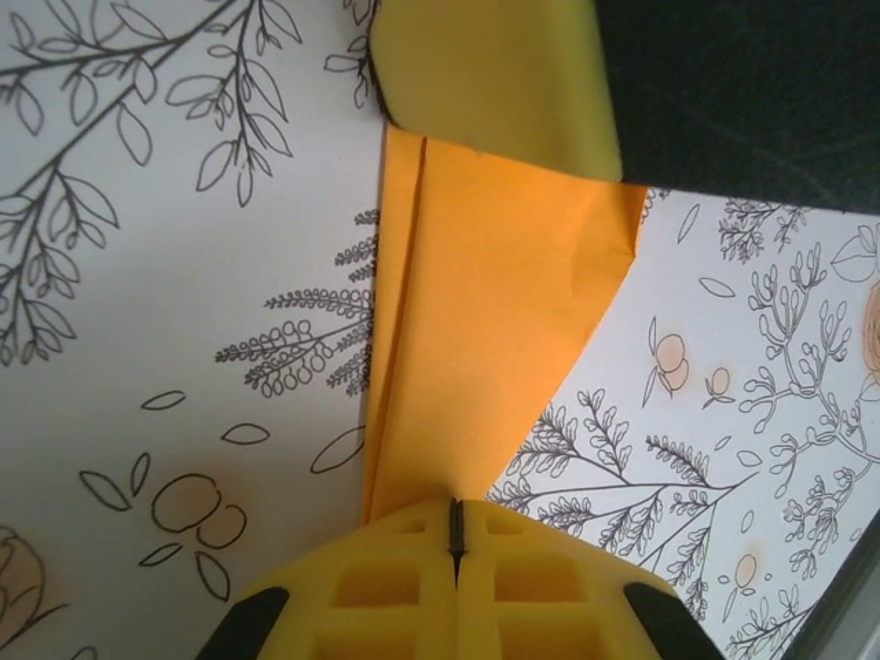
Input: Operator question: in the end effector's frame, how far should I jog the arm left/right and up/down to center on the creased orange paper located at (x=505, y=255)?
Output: 0.9cm to the right; 4.3cm up
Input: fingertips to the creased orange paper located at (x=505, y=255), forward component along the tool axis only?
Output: 2.0cm
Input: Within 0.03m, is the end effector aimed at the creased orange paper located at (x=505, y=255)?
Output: no
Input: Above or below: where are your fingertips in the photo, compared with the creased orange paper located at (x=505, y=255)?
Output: below
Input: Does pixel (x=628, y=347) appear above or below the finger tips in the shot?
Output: above
